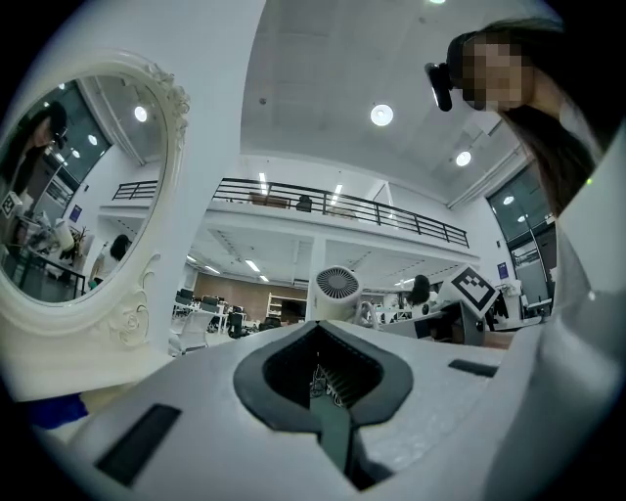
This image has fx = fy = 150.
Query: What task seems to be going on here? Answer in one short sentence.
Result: Someone seems to be doing a hair-care task with hand-held grippers.
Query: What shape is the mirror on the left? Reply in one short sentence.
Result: The mirror is oval.
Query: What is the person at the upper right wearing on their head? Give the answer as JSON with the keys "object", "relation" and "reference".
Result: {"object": "dark head-mounted device", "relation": "on", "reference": "person's head"}
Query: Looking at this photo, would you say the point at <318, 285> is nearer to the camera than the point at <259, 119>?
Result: yep
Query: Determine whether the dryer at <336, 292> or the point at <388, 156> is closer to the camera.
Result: dryer at <336, 292>
